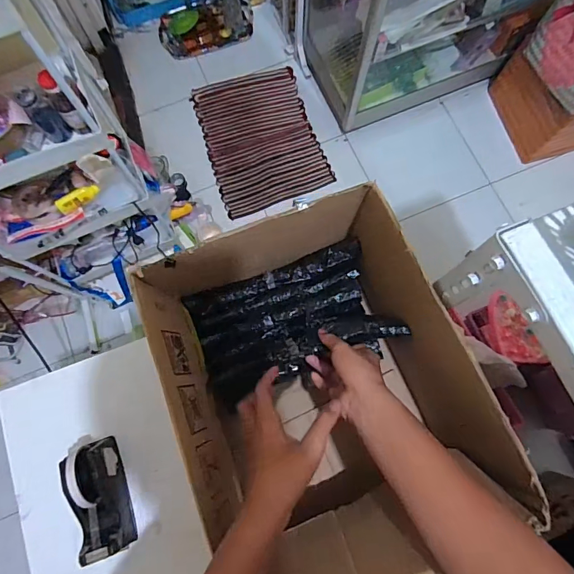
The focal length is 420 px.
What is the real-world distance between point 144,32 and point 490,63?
131.9 cm

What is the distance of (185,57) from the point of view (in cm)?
160.8

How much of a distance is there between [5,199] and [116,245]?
0.288 m

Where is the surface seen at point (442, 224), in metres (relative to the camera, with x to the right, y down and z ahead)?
(0.490, -0.197, 1.332)

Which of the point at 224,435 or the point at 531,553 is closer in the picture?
the point at 531,553

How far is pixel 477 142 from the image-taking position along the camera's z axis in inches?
60.28

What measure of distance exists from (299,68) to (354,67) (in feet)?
1.278

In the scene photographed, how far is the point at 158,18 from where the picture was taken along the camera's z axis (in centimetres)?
163.8

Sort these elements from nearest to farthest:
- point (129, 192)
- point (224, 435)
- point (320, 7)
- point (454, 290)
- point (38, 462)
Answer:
point (454, 290)
point (224, 435)
point (38, 462)
point (129, 192)
point (320, 7)

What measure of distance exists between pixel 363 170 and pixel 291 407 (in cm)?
108.9

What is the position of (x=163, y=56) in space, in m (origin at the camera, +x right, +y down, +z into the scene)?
(-0.489, -0.912, 1.623)

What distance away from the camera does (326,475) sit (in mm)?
645

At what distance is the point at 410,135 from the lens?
156.7 cm

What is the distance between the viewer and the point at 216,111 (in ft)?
5.194

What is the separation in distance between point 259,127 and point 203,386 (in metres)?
1.255

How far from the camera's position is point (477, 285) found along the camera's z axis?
400 millimetres

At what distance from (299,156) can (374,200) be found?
110.6cm

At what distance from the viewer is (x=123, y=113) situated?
5.204ft

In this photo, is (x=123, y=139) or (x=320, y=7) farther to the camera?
(x=320, y=7)

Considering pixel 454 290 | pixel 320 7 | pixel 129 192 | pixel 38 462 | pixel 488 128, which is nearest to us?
pixel 454 290

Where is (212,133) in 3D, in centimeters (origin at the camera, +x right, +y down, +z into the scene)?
(-28.5, -58.5, 156.9)

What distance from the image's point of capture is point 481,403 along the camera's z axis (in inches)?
18.09

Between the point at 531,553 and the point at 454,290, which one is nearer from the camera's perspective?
the point at 531,553
